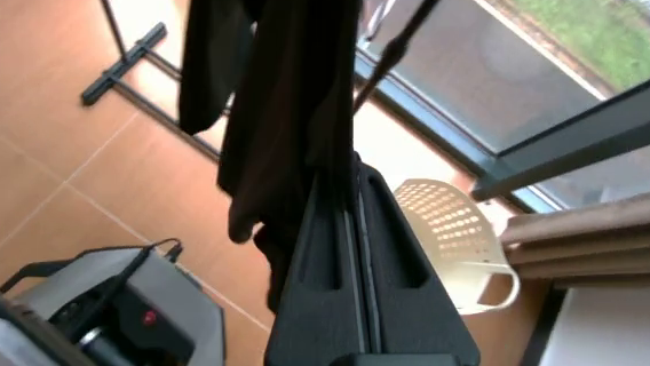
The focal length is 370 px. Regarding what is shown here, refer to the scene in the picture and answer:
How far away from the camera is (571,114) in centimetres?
119.7

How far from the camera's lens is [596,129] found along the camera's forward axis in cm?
105.4

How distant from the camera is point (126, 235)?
45.33 inches

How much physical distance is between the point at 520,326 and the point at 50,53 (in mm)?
1977

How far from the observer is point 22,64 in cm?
120.6

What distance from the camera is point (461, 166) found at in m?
1.54

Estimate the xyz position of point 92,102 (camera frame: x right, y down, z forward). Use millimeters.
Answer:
(-782, -271, 1228)

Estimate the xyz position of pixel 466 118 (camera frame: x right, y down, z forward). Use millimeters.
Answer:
(561, -256, 1476)

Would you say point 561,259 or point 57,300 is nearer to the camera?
point 57,300

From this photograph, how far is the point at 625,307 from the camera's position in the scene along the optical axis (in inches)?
46.67

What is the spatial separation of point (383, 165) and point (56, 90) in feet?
3.83

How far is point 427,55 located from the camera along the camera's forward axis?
1.33 meters

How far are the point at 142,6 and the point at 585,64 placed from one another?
1.50 m

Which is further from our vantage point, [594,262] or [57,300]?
[594,262]

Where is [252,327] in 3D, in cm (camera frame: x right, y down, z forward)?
(-23.0, 46.0, 116.4)

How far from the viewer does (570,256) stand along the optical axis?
4.061 ft

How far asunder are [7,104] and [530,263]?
1.88 metres

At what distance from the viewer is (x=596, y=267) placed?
115.2 cm

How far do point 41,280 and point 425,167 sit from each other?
4.269 feet

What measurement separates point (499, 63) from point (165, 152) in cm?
113.8
